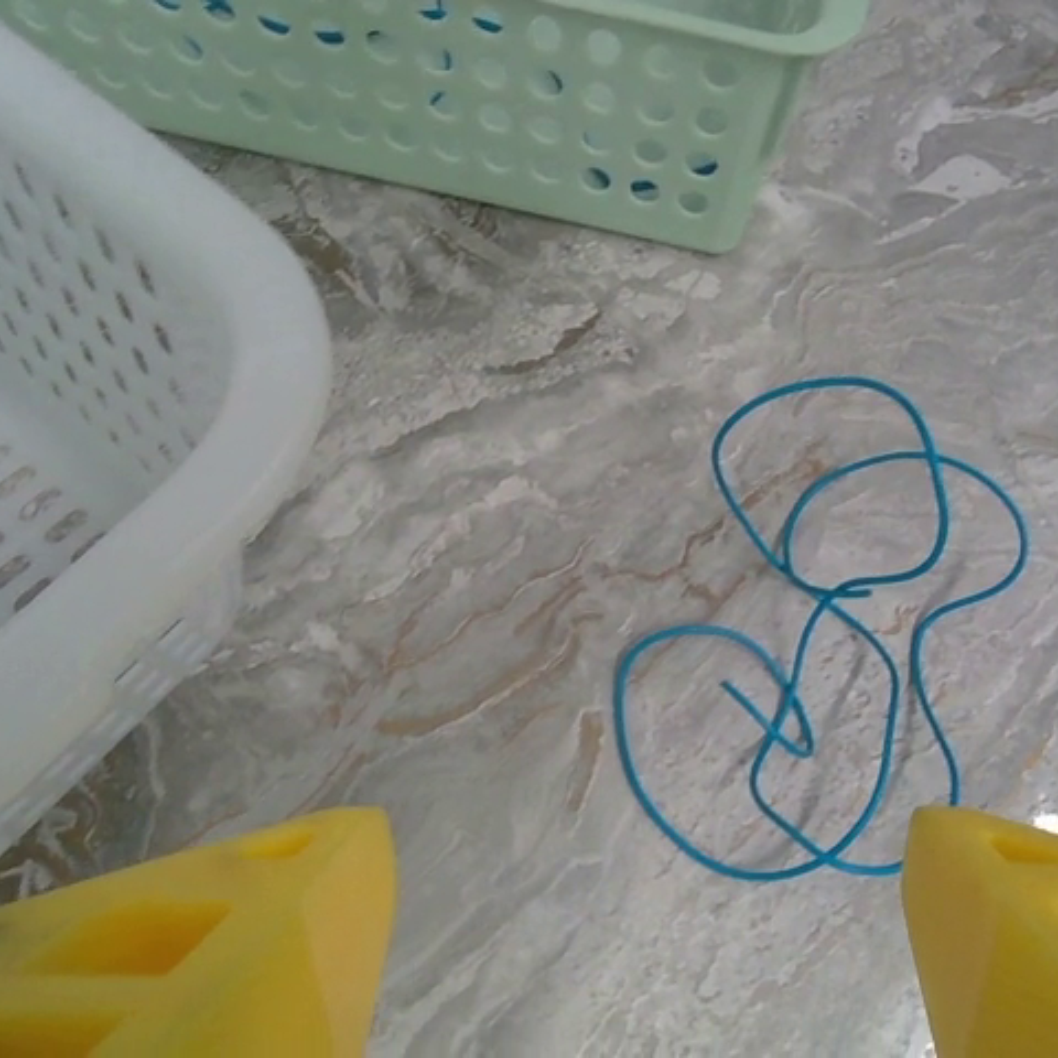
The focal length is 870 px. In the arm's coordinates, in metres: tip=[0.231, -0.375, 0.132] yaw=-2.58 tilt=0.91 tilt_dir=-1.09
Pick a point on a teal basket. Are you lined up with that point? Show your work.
Teal basket: pixel (618, 115)
Where the gripper would land, going straight down: (601, 910)
Gap right in the image ≈ -0.001 m
Gap up in the image ≈ 0.188 m
Image right, in the arm's axes = (cos(yaw), sin(yaw)) = (cos(-2.58), sin(-2.58)) = (-0.846, -0.533)
Image up, in the arm's axes = (-sin(yaw), cos(yaw)) = (0.533, -0.846)
Move = gap right · image right + gap up · image up = -0.001 · (-0.846, -0.533) + 0.188 · (0.533, -0.846) = (0.101, -0.159) m
Goal = tip + move = (0.231, -0.375) + (0.101, -0.159) = (0.332, -0.534) m
Length of the move = √(0.101² + (-0.159)²) = 0.188 m
Lined up (within 0.02 m)? 0.188 ≥ 0.02, so no
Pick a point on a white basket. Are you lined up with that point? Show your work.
White basket: pixel (124, 336)
Where the gripper would land, going straight down: (601, 910)
Gap right in the image ≈ -0.097 m
Gap up in the image ≈ 0.098 m
Image right, in the arm's axes = (cos(yaw), sin(yaw)) = (cos(-2.58), sin(-2.58)) = (-0.846, -0.533)
Image up, in the arm's axes = (-sin(yaw), cos(yaw)) = (0.533, -0.846)
Move = gap right · image right + gap up · image up = -0.097 · (-0.846, -0.533) + 0.098 · (0.533, -0.846) = (0.134, -0.031) m
Goal = tip + move = (0.231, -0.375) + (0.134, -0.031) = (0.365, -0.406) m
Length of the move = √(0.134² + (-0.031)²) = 0.138 m
Lined up (within 0.02 m)? 0.138 ≥ 0.02, so no
